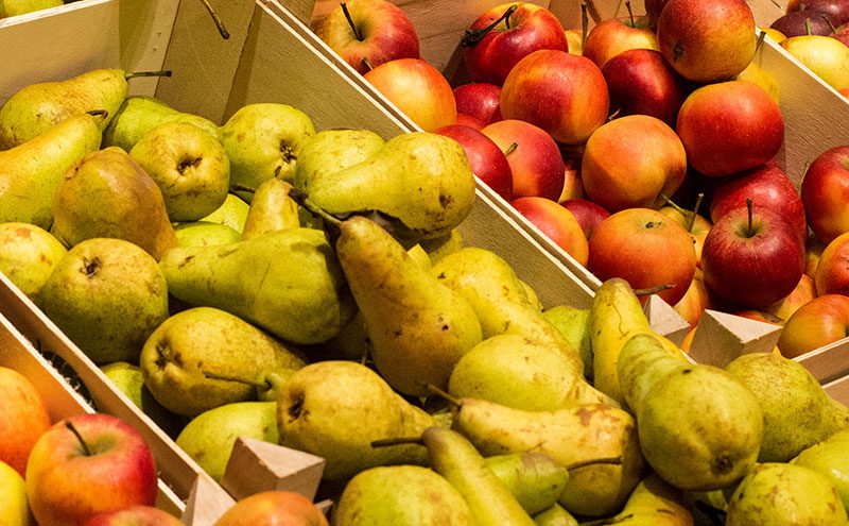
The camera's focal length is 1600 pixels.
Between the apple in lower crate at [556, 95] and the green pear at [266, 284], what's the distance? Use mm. Approx. 401mm
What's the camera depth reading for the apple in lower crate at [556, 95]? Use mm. Approx. 1197mm
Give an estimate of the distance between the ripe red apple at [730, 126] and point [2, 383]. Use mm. Approx. 590mm
